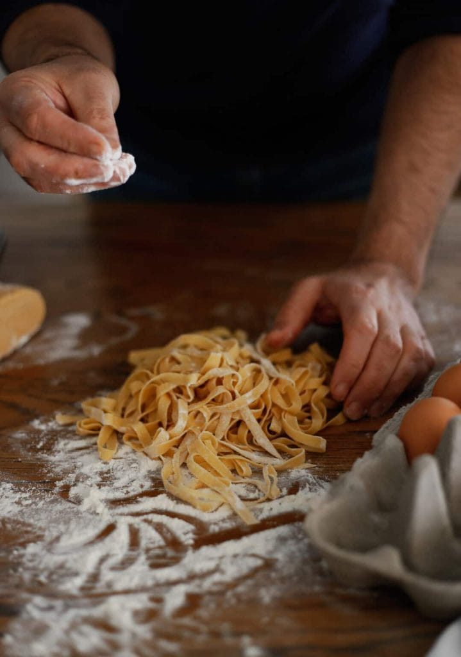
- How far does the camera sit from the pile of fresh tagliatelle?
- around 38 in
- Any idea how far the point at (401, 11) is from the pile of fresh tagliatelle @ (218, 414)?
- around 21 in
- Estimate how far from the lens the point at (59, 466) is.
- around 37 in
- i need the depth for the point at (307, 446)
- around 37 in
